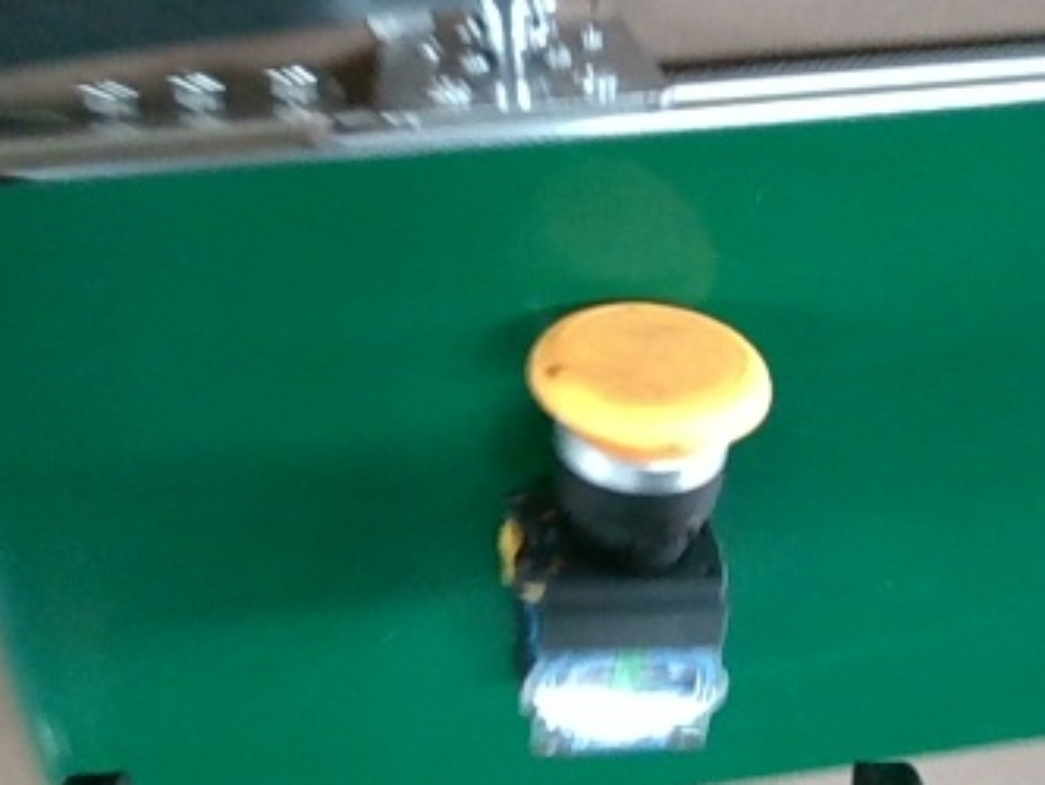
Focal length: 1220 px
Question: width of the yellow button in cm? Number only.
Answer: 2.8

Question: How far is the yellow button from me, looking through this camera in cm? Number only.
Answer: 20.1

Question: longest dimension the yellow button
[cm] Number only.
Answer: 4.1

